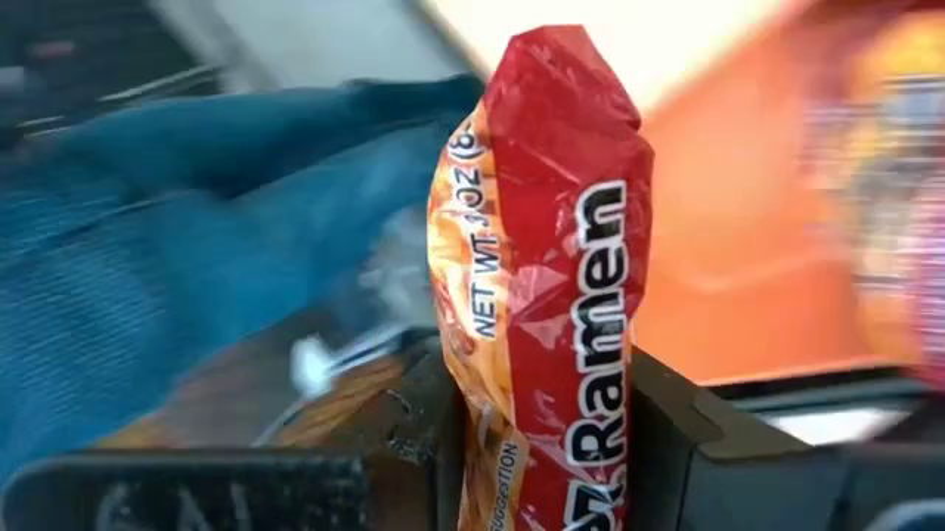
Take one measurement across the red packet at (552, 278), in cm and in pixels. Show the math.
Actual size ≈ 3.0 cm
Edge pixels: (431, 276), (644, 280)
Size in the image = √((644 - 431)² + (280 - 276)²) = 213 px
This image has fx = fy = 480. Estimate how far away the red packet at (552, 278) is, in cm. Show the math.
Depth = focal length · actual size / size in the image = 480 · 3.0 / 213 = 6.8 cm
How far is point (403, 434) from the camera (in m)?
0.06
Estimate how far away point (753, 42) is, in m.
0.22
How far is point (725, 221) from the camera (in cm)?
27.5
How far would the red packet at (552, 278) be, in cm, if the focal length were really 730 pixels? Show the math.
Depth = focal length · actual size / size in the image = 730 · 3.0 / 213 = 10.3 cm
